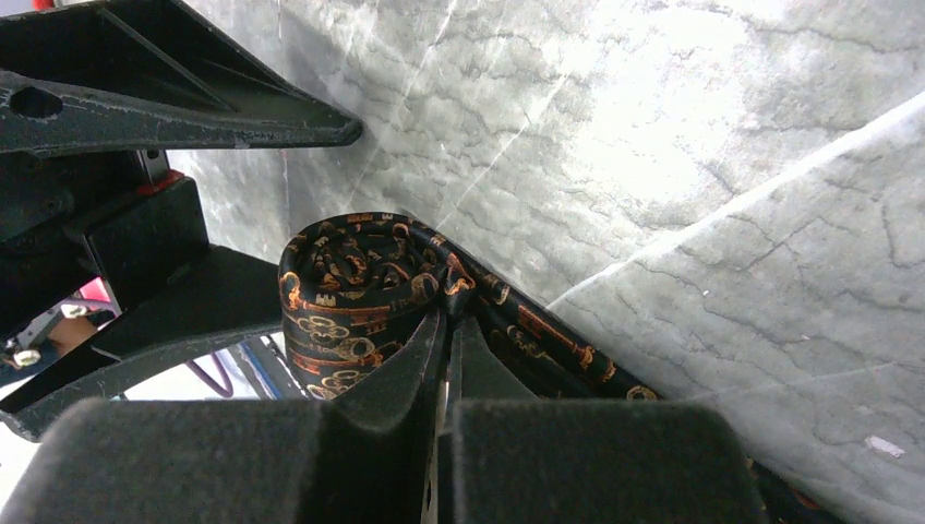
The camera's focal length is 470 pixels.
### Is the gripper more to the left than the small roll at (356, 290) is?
nope

